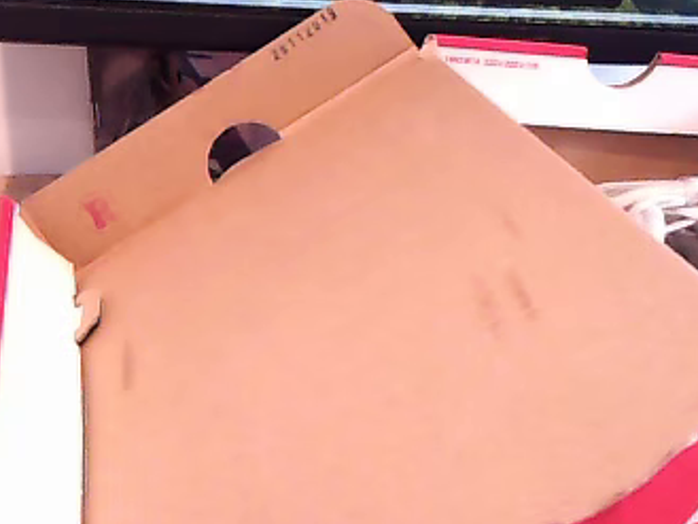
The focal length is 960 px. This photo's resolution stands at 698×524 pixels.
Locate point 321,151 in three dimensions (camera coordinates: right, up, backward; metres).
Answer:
(-0.012, 0.048, -0.429)

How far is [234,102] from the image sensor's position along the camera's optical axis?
473 millimetres

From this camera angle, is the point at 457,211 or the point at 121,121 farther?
the point at 121,121

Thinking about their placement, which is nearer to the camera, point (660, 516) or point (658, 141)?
point (660, 516)

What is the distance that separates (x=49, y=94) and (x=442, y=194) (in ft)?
1.10

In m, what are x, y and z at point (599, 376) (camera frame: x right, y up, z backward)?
(0.061, -0.028, -0.234)

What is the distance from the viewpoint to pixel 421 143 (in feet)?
1.26

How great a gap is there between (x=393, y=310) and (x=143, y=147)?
0.21m

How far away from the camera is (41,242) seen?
0.45 metres

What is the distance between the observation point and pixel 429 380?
10.48 inches

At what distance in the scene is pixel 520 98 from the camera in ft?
1.63

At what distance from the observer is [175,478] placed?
290 millimetres

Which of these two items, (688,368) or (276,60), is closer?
(688,368)

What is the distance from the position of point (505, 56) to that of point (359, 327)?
0.749ft

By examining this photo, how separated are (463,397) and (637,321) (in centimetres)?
4.8

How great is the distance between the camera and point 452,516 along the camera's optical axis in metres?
0.22

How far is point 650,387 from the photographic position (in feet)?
0.73

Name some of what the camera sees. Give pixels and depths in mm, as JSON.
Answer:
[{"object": "red lid", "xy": [467, 357], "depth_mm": 266}]
